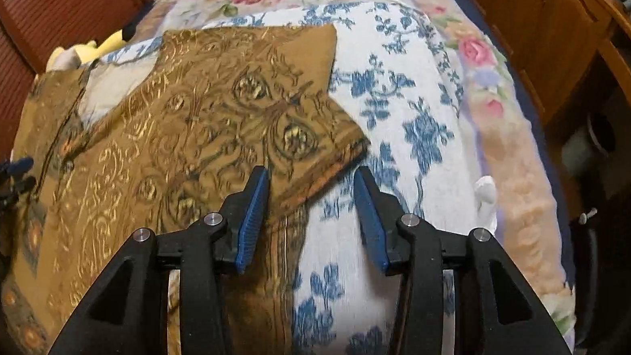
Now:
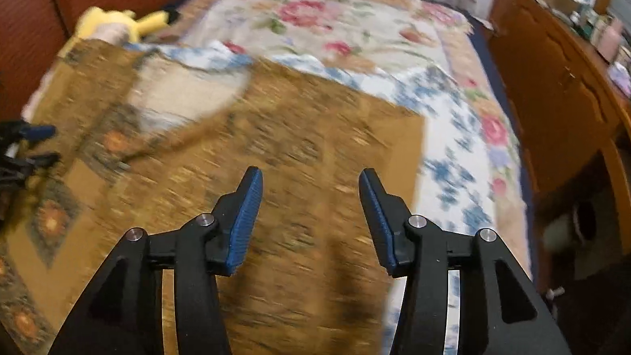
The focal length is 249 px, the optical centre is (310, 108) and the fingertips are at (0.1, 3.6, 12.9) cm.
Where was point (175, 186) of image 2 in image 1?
[99, 166]
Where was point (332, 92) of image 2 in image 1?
[231, 36]
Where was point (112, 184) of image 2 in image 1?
[61, 183]
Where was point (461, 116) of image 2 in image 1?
[391, 20]
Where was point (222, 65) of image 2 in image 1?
[143, 51]
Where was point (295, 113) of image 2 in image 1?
[198, 67]
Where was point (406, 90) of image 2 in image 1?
[316, 11]
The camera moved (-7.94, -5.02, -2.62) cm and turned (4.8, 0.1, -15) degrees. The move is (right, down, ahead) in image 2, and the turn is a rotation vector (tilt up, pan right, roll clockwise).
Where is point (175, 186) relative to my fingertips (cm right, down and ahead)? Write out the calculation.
Same point in image 1: (99, 166)
Lens distortion: too large to triangulate
Depth by eye ≈ 17.7 cm
Right of the camera ≈ -11.2 cm
Down from the camera ≈ 6.4 cm
From the fingertips = (right, down, depth) - fingertips = (-11.2, 6.4, 17.7) - (0.1, 3.6, 12.9) = (-11.3, 2.8, 4.8) cm
Between the fingers? no
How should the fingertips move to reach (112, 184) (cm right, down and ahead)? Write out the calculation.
Same point in image 1: (61, 183)
Lens distortion: too large to triangulate
Depth by eye ≈ 16.7 cm
Right of the camera ≈ -18.4 cm
Down from the camera ≈ 7.0 cm
From the fingertips = (right, down, depth) - fingertips = (-18.4, 7.0, 16.7) - (0.1, 3.6, 12.9) = (-18.5, 3.4, 3.8) cm
Between the fingers? no
